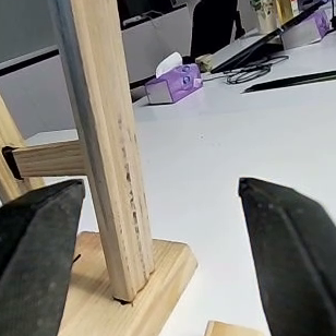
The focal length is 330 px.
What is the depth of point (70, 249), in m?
0.092
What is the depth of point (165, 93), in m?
0.790
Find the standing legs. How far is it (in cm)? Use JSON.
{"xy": [102, 122], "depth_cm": 18.5}
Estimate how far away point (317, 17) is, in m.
0.837
